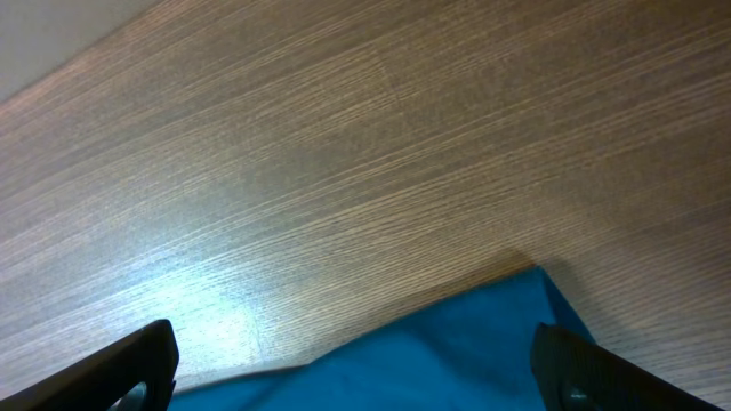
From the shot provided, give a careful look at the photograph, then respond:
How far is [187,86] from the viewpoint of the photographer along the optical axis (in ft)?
1.05

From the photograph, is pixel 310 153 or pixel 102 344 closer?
pixel 310 153

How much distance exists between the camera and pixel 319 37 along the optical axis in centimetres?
29.4

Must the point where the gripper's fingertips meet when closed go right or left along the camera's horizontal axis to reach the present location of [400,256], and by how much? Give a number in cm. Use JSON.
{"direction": "right", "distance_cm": 2.8}

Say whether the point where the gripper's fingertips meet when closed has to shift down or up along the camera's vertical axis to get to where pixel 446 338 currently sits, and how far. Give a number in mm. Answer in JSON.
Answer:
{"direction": "down", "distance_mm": 57}

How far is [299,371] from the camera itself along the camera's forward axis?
0.28 meters

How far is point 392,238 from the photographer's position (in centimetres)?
26.8

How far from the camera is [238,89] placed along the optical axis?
0.31m

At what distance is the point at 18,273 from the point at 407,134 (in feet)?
1.29

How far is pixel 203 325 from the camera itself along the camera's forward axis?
30.1 centimetres

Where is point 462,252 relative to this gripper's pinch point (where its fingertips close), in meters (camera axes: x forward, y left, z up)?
(0.161, -0.069, 0.001)

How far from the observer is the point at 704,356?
21.8 cm

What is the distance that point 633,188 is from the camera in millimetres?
233

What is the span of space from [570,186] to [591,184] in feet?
0.04

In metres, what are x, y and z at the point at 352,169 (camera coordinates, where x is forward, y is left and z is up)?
(0.279, 0.007, 0.026)

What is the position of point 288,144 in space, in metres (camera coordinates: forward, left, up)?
(0.294, 0.058, 0.047)

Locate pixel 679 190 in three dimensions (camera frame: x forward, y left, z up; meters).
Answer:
(0.226, -0.196, 0.009)

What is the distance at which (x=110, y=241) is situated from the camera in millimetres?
330

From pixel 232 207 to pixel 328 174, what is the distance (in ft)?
0.28

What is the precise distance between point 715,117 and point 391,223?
0.21 metres

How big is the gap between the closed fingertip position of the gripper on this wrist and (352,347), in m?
0.19

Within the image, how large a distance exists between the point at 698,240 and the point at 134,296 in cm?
41.8

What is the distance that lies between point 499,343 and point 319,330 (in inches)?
5.02

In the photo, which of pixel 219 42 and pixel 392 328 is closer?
pixel 392 328

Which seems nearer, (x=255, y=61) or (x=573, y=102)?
(x=573, y=102)
